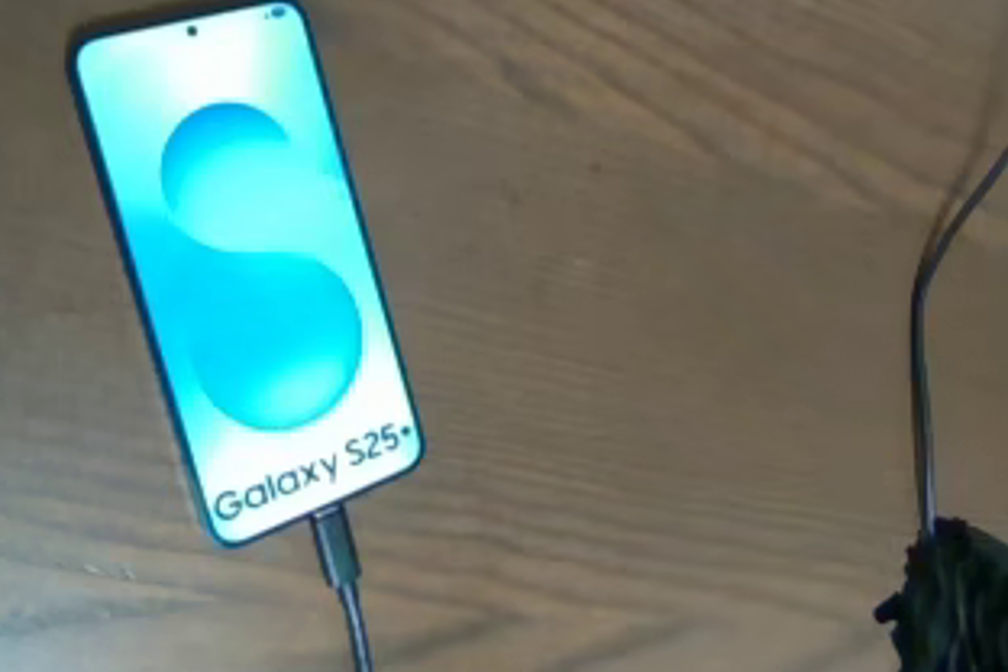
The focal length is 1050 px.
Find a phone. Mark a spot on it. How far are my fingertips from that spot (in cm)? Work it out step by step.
Where the fingertips would meet: at (417, 586), depth ≈ 9.5 cm
Phone: at (195, 79), depth ≈ 31.1 cm
Forward = object depth − fingertip depth = 31.1 − 9.5 = 21.6 cm
Right of the fingertips ≈ -6.8 cm
Down from the fingertips ≈ -7.4 cm
Total distance = √(forward² + right² + down²) = √(21.6² + (-6.8)² + (-7.4)²) = 23.8 cm
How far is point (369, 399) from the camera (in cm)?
33.2
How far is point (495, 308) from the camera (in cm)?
36.8
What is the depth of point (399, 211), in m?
0.352
